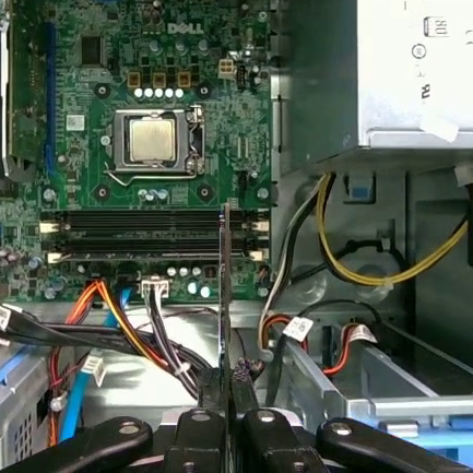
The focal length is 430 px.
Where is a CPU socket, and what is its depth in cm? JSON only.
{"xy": [158, 142], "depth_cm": 31.3}
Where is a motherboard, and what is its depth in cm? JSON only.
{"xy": [105, 104], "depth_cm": 31.7}
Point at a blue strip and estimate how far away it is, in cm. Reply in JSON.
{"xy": [73, 410], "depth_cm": 27.6}
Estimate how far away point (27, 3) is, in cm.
26.9
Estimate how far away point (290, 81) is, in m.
0.30
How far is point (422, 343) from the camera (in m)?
0.27
